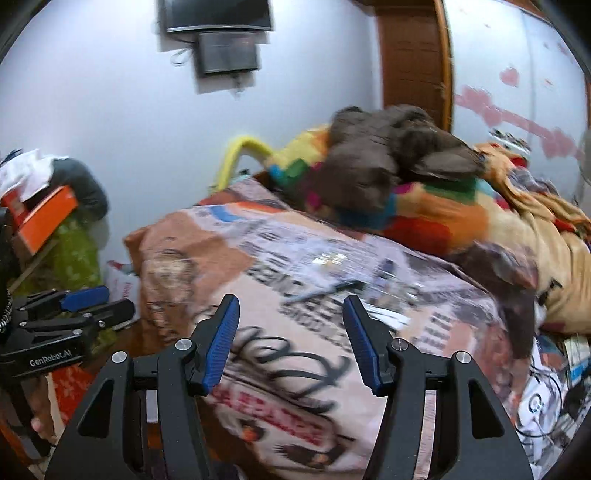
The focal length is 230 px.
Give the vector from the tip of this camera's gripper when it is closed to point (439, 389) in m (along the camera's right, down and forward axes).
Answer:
(0.059, 0.021, -0.067)

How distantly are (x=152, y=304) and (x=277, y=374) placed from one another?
0.307 m

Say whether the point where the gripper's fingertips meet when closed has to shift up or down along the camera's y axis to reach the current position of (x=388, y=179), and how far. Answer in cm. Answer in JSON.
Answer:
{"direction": "up", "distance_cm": 18.0}

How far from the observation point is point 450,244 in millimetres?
411

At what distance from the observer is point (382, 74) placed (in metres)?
1.997

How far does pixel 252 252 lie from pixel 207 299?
0.144 metres

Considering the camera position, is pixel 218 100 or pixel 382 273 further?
pixel 218 100

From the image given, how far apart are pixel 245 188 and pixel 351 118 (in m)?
0.442

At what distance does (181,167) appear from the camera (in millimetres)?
1145

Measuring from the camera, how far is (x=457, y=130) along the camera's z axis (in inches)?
53.49

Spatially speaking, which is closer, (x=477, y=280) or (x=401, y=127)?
(x=477, y=280)

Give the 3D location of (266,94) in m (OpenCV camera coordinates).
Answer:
(-0.148, -1.033, 1.314)

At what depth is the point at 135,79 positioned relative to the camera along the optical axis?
0.715 m

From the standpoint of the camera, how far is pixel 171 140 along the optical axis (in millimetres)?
1033

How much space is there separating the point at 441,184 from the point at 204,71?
3.995 ft

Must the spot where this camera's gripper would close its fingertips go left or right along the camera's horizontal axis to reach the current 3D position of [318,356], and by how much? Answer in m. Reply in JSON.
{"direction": "right", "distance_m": 0.041}

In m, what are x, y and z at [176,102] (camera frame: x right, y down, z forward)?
(-0.605, -0.769, 0.949)

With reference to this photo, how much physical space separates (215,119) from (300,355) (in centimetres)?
133.1

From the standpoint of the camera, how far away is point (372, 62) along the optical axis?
1941mm

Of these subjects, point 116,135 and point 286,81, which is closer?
point 116,135

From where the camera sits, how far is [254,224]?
55.8 cm

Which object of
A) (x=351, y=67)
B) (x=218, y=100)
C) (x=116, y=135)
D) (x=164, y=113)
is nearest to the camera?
(x=116, y=135)

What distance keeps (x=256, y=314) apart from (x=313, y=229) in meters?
0.248

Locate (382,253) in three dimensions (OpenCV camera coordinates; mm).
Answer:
(186, 18, 426)

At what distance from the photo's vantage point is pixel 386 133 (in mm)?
486

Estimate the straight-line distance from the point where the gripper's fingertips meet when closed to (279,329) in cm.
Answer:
21.9

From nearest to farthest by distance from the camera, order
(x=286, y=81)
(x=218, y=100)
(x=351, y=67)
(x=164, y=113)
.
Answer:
(x=164, y=113) < (x=218, y=100) < (x=286, y=81) < (x=351, y=67)
